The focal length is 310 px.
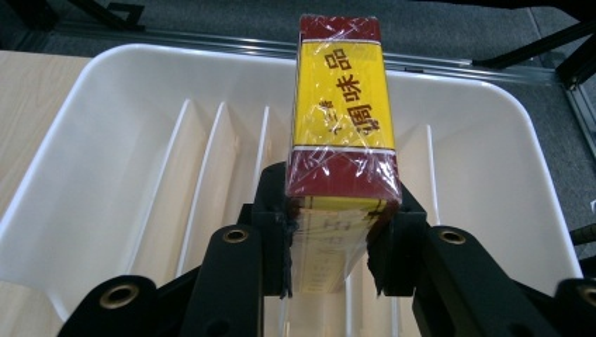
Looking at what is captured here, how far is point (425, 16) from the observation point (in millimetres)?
1313

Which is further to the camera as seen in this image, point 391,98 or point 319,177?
point 391,98

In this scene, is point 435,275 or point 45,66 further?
point 45,66

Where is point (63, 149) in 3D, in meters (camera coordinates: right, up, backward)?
(-0.111, 0.009, -0.144)

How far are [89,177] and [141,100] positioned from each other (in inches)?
2.28

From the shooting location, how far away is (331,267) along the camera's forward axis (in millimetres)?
130

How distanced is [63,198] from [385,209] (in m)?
0.15

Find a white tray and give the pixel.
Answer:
(92, 66)

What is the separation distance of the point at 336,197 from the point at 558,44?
55.60 inches

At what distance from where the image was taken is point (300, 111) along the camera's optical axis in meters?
0.08

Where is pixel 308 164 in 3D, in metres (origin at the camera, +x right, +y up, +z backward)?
(0.002, 0.001, -0.073)

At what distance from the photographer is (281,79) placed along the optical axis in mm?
175

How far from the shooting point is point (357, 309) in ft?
0.63

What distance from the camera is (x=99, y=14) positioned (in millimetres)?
1167

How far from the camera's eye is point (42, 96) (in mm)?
257

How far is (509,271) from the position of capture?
155 mm

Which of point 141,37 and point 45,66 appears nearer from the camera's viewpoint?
point 45,66

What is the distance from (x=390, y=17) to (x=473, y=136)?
4.275ft
